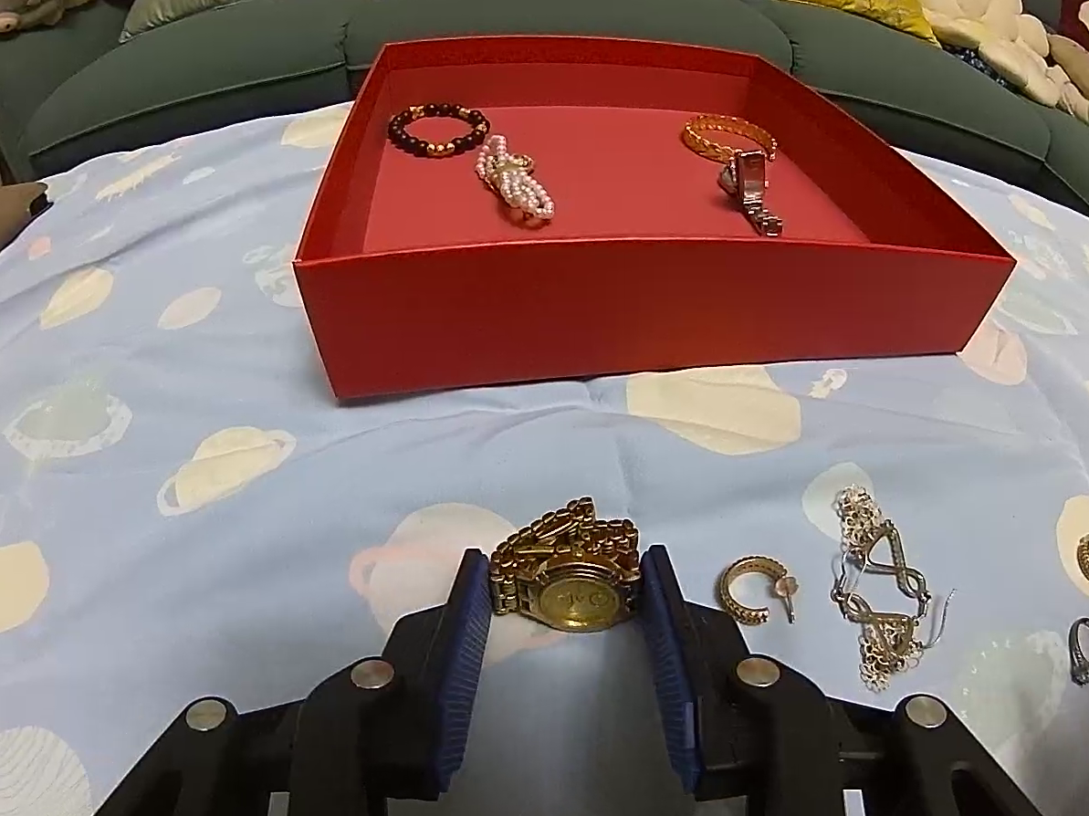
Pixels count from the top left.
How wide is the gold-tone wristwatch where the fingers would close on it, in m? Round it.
It measures about 0.03 metres.
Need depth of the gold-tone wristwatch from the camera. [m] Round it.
Somewhere near 0.12 metres.
